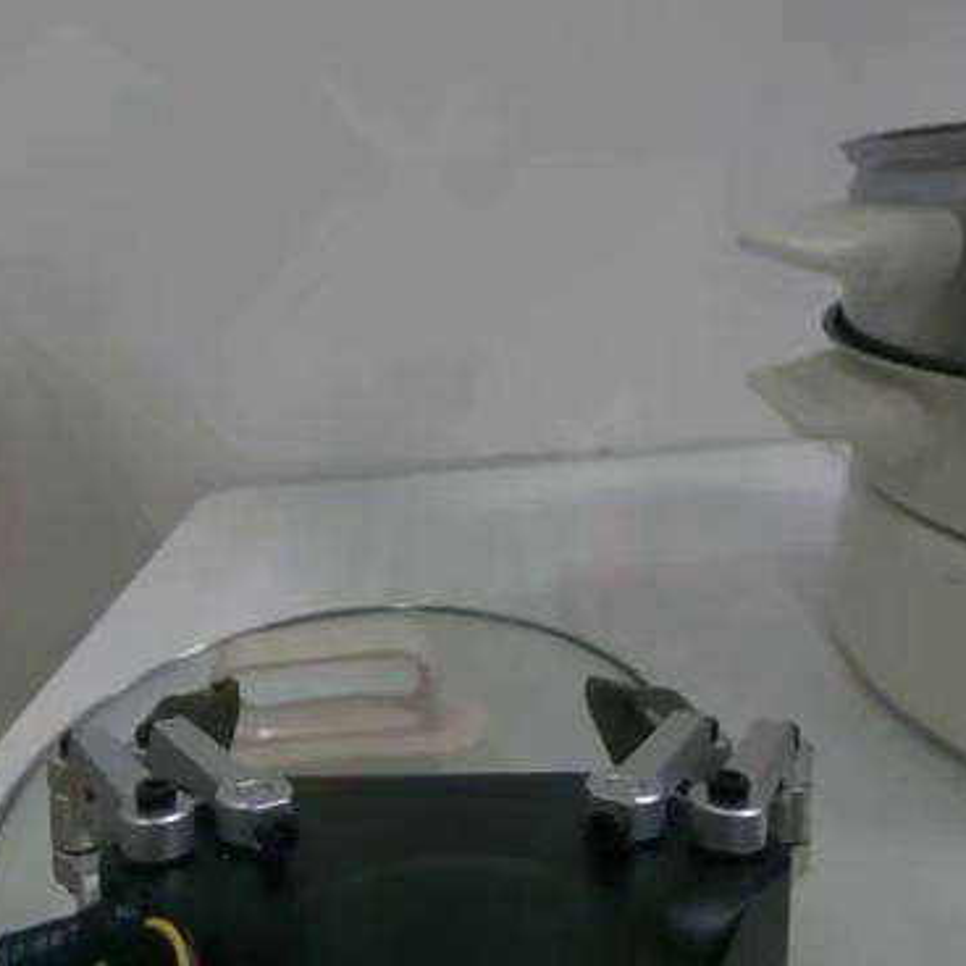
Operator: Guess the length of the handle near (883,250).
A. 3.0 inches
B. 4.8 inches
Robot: A
